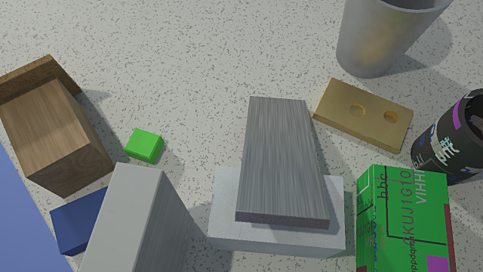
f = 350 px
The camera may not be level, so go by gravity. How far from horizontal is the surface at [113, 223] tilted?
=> roughly 0 degrees
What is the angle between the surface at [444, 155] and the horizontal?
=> roughly 90 degrees
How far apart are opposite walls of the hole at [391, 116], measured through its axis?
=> roughly 14 millimetres
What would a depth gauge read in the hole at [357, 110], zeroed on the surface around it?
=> roughly 3 millimetres
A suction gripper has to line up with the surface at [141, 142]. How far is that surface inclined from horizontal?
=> roughly 0 degrees
